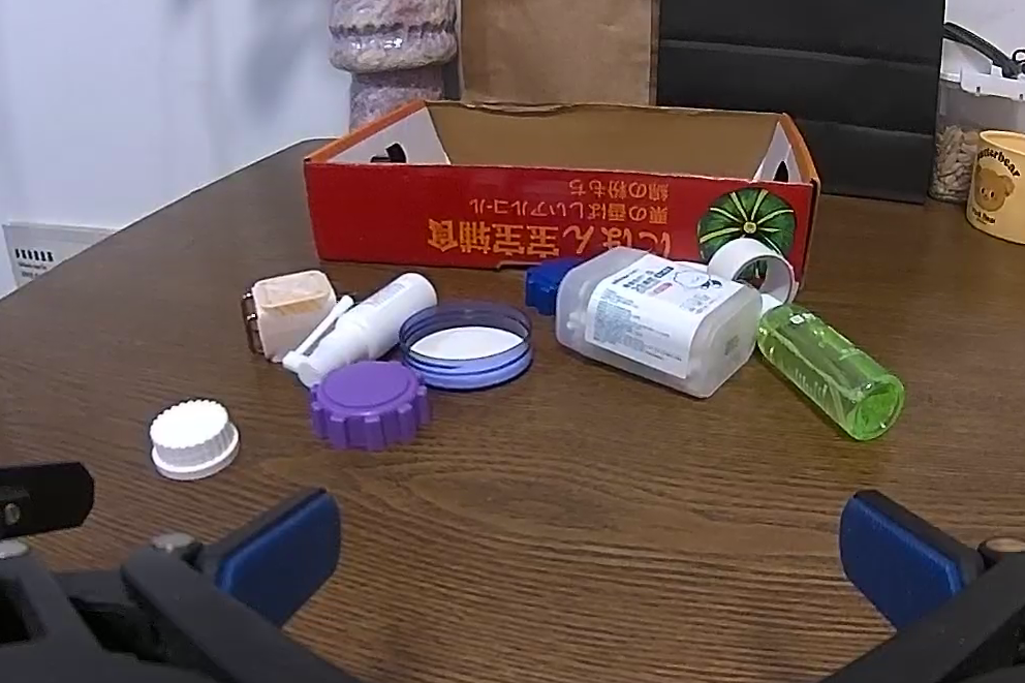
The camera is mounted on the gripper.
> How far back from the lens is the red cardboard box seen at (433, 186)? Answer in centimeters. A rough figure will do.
48 cm
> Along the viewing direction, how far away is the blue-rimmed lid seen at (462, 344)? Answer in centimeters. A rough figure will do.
40 cm
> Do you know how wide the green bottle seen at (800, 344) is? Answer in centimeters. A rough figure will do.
3 cm
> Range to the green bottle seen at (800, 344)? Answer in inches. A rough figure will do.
14 in
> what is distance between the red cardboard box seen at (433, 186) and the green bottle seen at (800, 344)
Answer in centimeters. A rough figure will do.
25 cm
